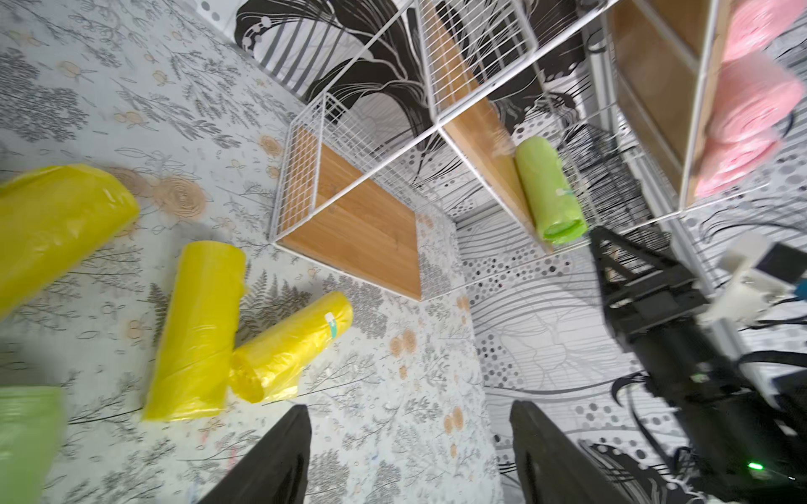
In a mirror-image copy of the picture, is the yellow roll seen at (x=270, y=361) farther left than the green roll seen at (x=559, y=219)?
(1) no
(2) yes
1
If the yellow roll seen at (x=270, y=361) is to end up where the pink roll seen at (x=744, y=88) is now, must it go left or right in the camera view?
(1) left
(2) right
2
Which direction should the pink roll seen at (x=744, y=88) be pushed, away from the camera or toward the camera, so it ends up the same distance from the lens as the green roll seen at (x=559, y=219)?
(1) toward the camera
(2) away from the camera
2
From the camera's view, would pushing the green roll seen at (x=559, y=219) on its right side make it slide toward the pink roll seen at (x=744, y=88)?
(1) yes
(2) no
2
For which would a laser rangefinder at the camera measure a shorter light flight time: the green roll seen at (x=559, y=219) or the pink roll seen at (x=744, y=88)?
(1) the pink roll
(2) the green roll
1
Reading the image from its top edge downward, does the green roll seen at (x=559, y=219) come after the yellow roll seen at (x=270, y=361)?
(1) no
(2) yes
1
